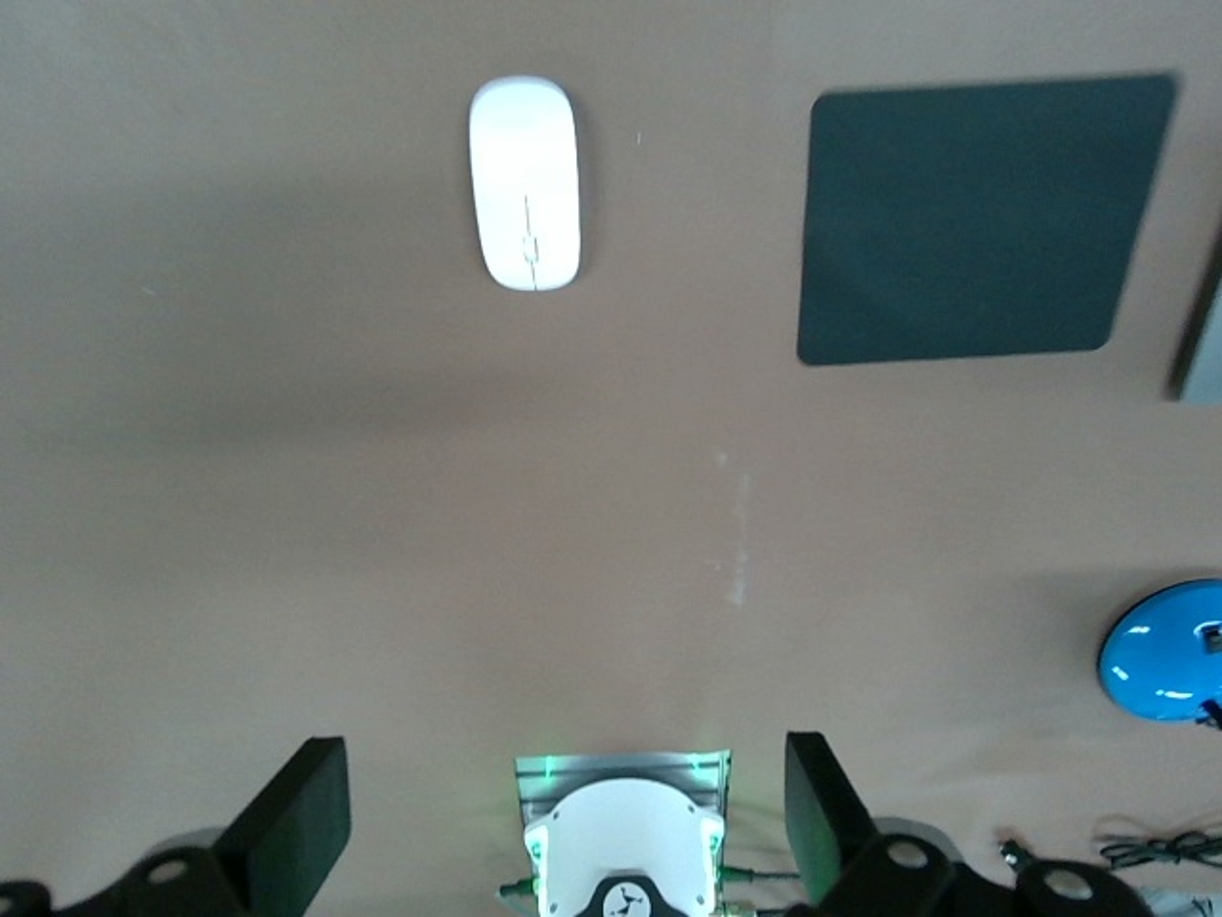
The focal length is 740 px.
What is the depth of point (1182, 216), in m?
0.44
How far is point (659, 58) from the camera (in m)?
0.39
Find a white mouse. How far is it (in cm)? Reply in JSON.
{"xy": [524, 138], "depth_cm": 40.2}
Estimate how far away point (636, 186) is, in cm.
42.6
